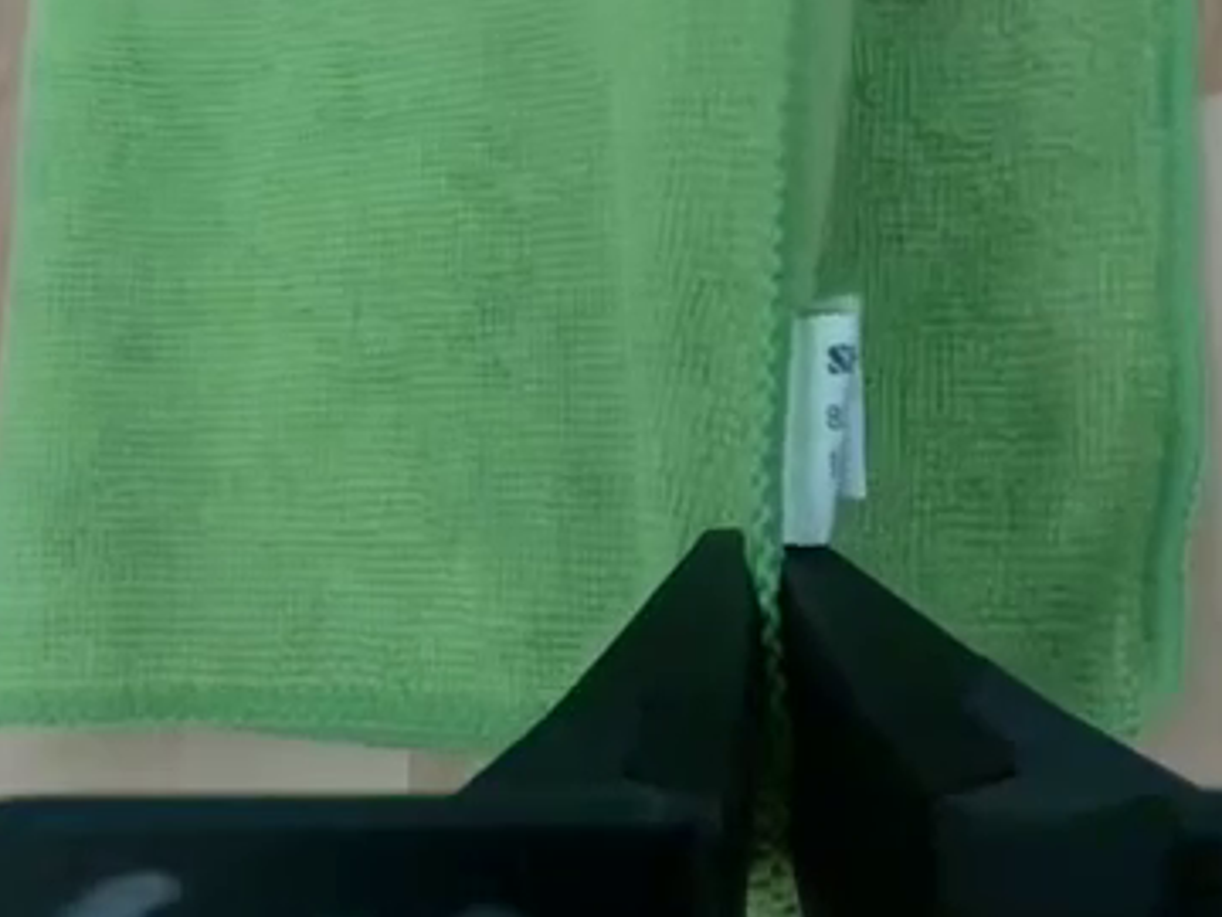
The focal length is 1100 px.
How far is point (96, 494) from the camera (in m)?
0.178
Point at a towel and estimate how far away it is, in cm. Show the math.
Pixel: (561, 62)
Edge pixels: (15, 256), (1189, 256)
Span in pixels = 1189 - 15 = 1174 px
Actual span ~ 18.6 cm
Depth = focal length * actual span / span in pixels = 1100 * 18.6 / 1174 = 17.4 cm
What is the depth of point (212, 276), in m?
0.180
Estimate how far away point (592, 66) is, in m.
0.167
